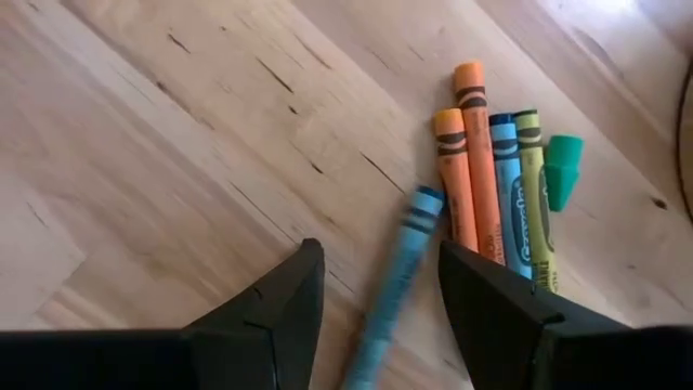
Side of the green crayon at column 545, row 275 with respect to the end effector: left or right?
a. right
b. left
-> a
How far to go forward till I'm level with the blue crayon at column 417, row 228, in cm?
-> 0.5 centimeters
